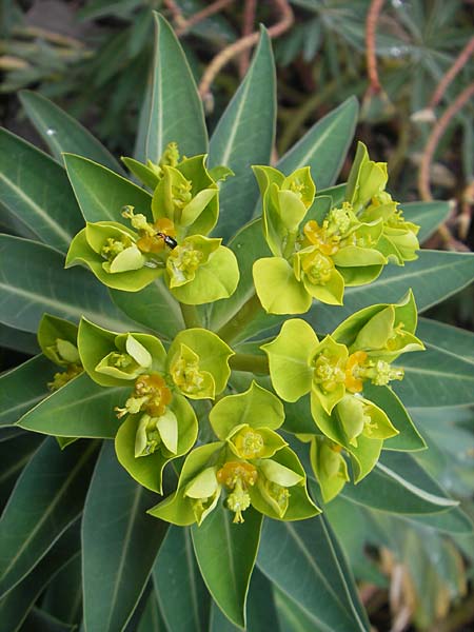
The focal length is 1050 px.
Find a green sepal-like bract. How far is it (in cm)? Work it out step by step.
Pixel: (121, 264)
Endpoints: (76, 236), (154, 279)
Size in the image = √((154 − 76)² + (279 − 236)²) = 89 px
Actual size ≈ 2.1 cm
Depth = focal length × actual size ÷ size in the image = 1050 × 2.1 ÷ 89 = 24.8 cm
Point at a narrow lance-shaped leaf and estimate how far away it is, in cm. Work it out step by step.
Pixel: (238, 134)
Endpoints: (225, 237), (265, 31)
Size in the image = √((265 − 225)² + (237 − 31)²) = 210 px
Actual size ≈ 6.8 cm
Depth = focal length × actual size ÷ size in the image = 1050 × 6.8 ÷ 210 = 34.0 cm
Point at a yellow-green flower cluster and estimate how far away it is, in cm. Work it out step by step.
Pixel: (163, 236)
Endpoints: (66, 265), (218, 211)
Size in the image = √((218 − 66)² + (265 − 211)²) = 161 px
Actual size ≈ 3.8 cm
Depth = focal length × actual size ÷ size in the image = 1050 × 3.8 ÷ 161 = 24.8 cm
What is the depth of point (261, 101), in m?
0.34
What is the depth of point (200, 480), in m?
0.24
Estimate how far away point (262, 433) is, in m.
0.24
